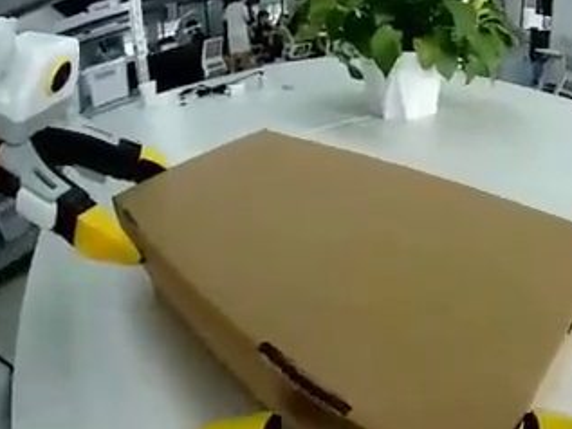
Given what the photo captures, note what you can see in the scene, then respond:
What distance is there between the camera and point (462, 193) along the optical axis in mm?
185

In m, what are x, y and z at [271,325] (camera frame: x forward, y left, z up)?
(0.131, 0.006, -0.038)

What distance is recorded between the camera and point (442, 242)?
0.152 m

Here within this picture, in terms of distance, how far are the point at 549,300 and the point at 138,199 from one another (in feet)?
0.840

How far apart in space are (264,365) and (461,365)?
0.068 meters

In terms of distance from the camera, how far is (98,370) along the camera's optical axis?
249 mm

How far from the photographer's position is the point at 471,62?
0.556m

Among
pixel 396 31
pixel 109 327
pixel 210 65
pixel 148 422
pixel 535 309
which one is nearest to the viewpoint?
pixel 535 309

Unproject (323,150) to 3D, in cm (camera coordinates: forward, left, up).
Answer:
(27.1, -2.6, 4.6)

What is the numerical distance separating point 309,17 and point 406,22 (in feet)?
0.574

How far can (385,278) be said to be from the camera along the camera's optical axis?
140mm

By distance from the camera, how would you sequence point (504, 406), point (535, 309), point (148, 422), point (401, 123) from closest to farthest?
point (504, 406) → point (535, 309) → point (148, 422) → point (401, 123)

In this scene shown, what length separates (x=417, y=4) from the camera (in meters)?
0.512

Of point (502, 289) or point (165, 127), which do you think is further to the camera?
point (165, 127)

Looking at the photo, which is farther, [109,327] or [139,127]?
[139,127]

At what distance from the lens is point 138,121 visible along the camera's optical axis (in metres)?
1.075

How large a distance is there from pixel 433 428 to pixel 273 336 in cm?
6.2

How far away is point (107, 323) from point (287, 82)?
1.058 metres

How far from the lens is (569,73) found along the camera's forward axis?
7.535ft

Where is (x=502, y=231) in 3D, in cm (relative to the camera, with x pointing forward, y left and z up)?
(15.0, -9.6, -0.7)

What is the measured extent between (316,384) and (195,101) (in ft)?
3.821

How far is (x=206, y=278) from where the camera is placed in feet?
0.539

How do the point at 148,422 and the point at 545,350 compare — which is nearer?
the point at 545,350
